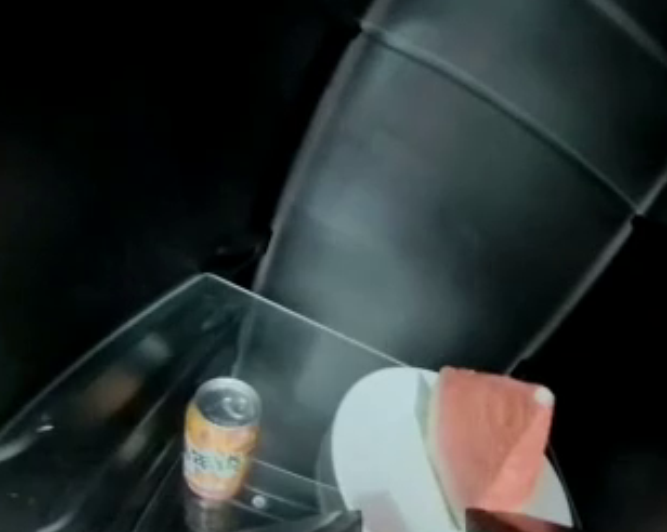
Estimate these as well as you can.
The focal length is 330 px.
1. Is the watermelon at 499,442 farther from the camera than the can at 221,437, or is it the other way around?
The can, it's more distant.
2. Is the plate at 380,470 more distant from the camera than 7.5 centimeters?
yes
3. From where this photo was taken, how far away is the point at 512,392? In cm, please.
12.9 centimeters or so.
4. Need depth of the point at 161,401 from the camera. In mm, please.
Somewhere near 232 millimeters.
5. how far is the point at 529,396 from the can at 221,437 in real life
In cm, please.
I'd say 23.7 centimeters.
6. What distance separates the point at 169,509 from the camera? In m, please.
Somewhere near 0.258 meters.
